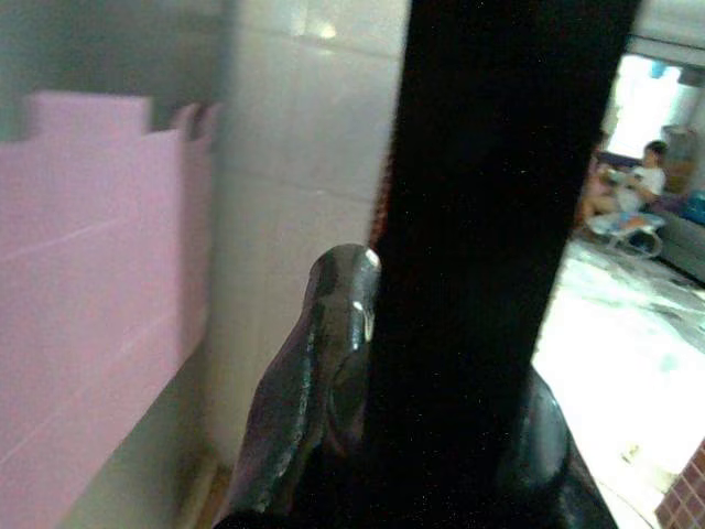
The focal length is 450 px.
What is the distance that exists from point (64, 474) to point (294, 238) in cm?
52.0

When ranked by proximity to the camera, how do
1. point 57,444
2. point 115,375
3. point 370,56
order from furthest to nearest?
1. point 370,56
2. point 115,375
3. point 57,444

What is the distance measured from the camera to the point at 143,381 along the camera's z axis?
0.61m

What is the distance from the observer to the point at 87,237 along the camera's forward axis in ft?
1.40

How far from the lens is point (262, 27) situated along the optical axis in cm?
74.8

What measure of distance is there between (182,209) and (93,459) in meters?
0.32

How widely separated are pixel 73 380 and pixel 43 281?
122 mm

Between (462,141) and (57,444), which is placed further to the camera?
(57,444)

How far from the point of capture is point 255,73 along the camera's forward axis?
2.554ft

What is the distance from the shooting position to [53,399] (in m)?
0.42

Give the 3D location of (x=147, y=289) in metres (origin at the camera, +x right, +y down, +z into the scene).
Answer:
(-0.260, 0.033, 0.564)

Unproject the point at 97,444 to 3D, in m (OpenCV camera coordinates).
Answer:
(-0.294, 0.208, 0.513)

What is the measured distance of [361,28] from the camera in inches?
28.63

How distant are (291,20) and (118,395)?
0.62 metres

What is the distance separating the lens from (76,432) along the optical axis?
46.8 cm

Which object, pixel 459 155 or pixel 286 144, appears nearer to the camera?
pixel 459 155

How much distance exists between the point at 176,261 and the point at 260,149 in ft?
0.94

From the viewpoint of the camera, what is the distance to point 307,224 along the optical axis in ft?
2.81

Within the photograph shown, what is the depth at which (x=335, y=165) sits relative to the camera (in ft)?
2.66

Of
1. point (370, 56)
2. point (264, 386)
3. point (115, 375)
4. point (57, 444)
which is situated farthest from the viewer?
point (370, 56)

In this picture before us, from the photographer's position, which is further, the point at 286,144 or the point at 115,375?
the point at 286,144

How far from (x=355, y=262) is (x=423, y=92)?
45 millimetres

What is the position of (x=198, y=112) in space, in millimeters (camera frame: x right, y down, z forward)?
(-217, -210, 626)
